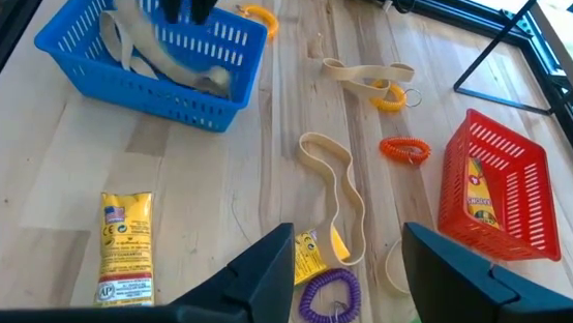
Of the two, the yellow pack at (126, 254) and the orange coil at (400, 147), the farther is the orange coil.
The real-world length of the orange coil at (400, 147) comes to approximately 6 cm.
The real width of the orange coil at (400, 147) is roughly 3 cm.
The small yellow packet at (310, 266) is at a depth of 27 cm.
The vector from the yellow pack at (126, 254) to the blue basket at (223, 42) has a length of 23 cm.
